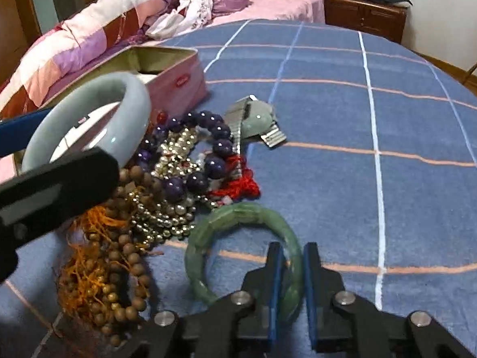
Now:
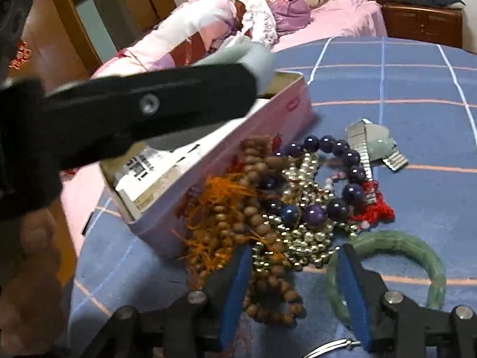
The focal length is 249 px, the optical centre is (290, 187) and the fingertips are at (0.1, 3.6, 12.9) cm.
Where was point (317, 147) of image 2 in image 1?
[195, 122]
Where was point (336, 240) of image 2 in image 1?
[198, 215]
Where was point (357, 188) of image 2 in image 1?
[219, 162]
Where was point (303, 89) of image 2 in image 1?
[195, 66]
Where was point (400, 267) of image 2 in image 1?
[260, 245]
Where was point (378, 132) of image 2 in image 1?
[262, 109]
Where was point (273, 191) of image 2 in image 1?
[146, 165]
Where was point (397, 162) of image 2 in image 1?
[275, 139]
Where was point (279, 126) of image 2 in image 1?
[166, 102]
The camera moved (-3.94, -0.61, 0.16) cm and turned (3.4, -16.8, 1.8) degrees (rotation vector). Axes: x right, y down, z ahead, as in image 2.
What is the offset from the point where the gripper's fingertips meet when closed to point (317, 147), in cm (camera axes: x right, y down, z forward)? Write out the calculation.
Match in image 1: (195, 122)
Lens distortion: too large to triangulate
Depth ≈ 18.8 cm
Right of the camera = (x - centre x) · depth / focal length = (317 - 290) · 18.8 / 249 = 2.0 cm
Down from the camera = (y - centre y) · depth / focal length = (147 - 187) · 18.8 / 249 = -3.0 cm
From the fingertips = (right, down, depth) - fingertips = (2.0, -3.0, 18.8) - (0.1, 3.6, 12.9) = (1.9, -6.6, 5.9) cm
If I closed now, would that point be between the fingertips? no
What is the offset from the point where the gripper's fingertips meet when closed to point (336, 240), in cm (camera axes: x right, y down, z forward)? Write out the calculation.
Match in image 1: (198, 215)
Lens distortion: too large to triangulate
Depth ≈ 14.9 cm
Right of the camera ≈ 2.9 cm
Down from the camera ≈ 3.3 cm
From the fingertips = (right, down, depth) - fingertips = (2.9, 3.3, 14.9) - (0.1, 3.6, 12.9) = (2.8, -0.3, 2.0) cm
If I closed now, would that point be between the fingertips? no
